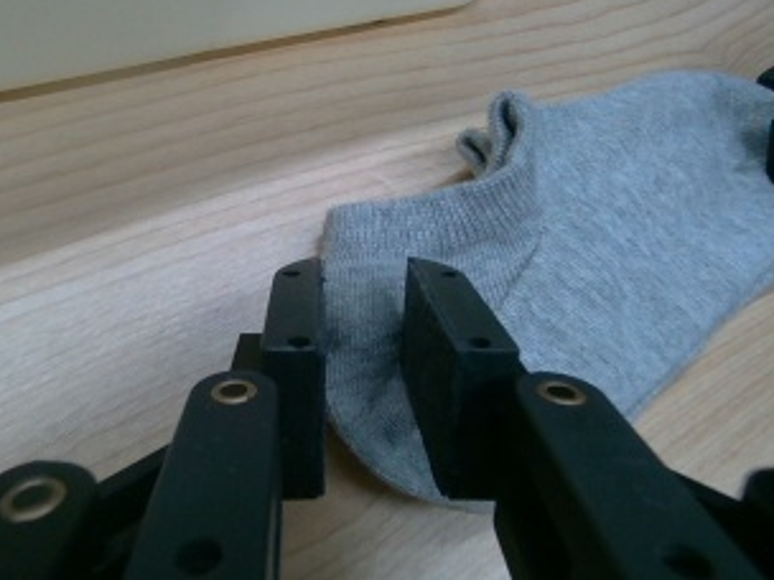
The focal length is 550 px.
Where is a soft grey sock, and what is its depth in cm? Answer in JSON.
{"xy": [619, 230], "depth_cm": 14.5}
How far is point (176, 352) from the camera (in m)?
0.111
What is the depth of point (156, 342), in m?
0.111
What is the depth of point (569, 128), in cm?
16.3
